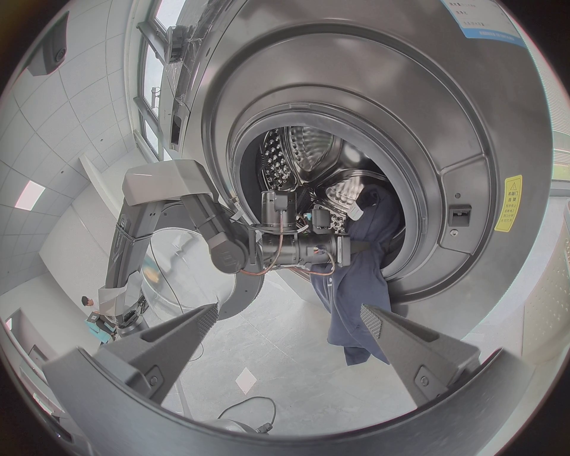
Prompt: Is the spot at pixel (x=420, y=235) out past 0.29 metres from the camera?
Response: no

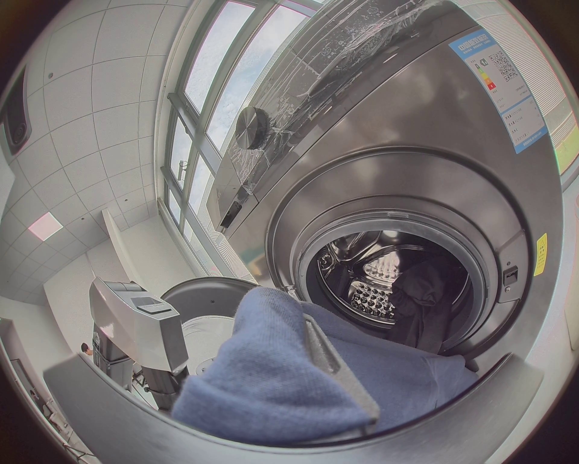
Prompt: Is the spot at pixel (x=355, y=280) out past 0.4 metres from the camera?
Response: yes

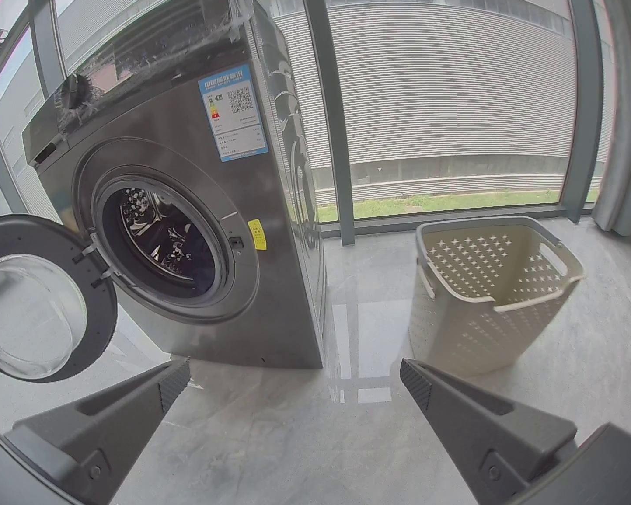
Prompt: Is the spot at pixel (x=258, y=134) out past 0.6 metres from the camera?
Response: no

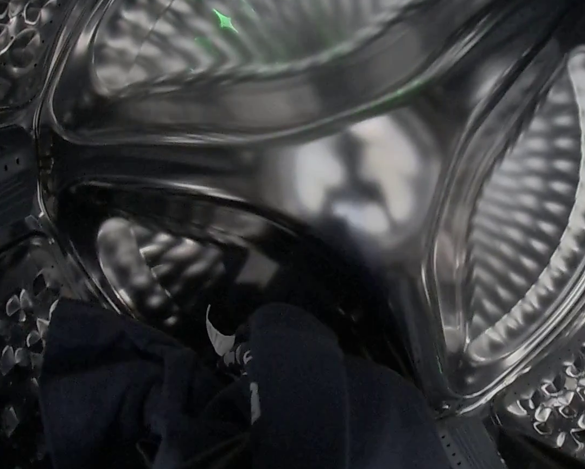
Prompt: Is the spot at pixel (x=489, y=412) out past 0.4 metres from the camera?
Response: no

